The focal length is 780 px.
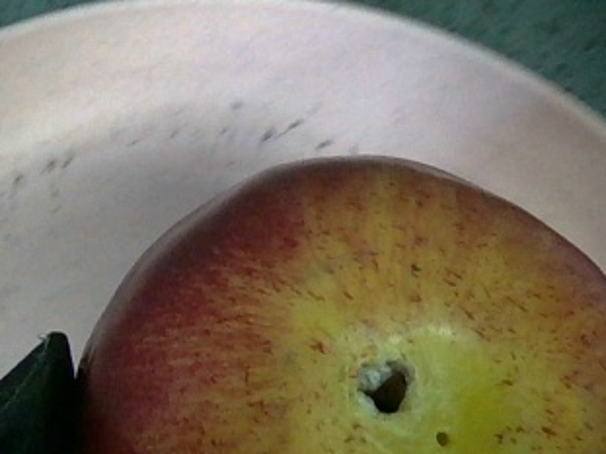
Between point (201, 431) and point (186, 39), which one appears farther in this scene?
point (186, 39)

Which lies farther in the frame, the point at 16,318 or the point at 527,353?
the point at 16,318

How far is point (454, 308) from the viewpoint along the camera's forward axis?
0.268 feet

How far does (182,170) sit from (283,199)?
9.1 cm

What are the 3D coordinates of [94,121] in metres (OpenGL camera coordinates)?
(-0.046, 0.023, -0.170)

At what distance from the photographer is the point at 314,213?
0.277 feet

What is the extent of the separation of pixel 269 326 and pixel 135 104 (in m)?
0.10

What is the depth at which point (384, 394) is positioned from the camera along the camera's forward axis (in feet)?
0.26

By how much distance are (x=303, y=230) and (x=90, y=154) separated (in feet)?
0.34

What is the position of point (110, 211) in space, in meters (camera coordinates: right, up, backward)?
(-0.043, 0.003, -0.171)

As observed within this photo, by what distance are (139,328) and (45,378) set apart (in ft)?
0.04

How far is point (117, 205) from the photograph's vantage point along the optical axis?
171 millimetres

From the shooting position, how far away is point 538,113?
163 mm

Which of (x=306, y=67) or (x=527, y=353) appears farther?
(x=306, y=67)

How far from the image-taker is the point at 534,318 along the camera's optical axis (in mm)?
83

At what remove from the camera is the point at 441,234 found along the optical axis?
0.09m

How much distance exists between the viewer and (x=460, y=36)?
7.57 inches

